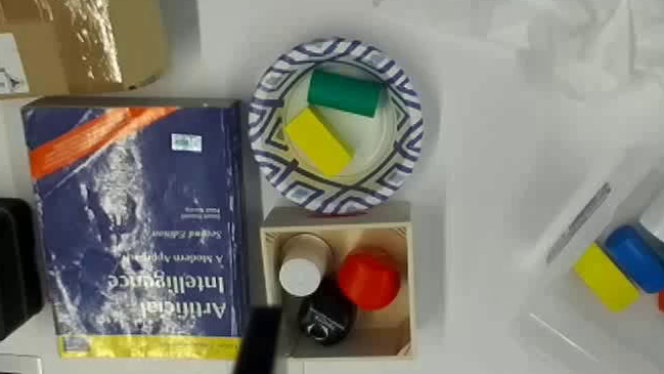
Moving the blue book located at 135,227 toward the small wooden box located at 403,288: up or down, as seen in the picture? Down
Relative position in the image: is the blue book located at 135,227 right or left of the small wooden box located at 403,288? Left
Which side of the image would the blue book located at 135,227 move toward on its way to the patterned bowl located at 411,129, the left or the right? Right
Assess: is the blue book located at 135,227 narrow enough for a finger spread of 130mm? No
To reach the patterned bowl located at 411,129 in this image, which way should the blue book located at 135,227 go vertically? Up
